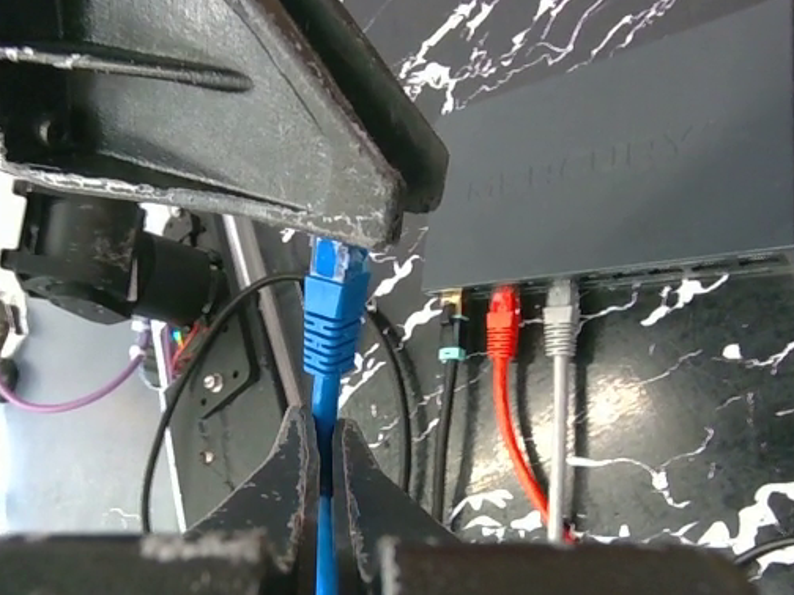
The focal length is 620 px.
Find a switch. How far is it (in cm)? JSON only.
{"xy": [613, 178], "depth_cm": 25.8}
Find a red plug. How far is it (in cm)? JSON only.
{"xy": [501, 325], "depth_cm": 29.1}
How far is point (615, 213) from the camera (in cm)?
25.5
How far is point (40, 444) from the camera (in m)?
0.675
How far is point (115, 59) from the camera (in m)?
0.105
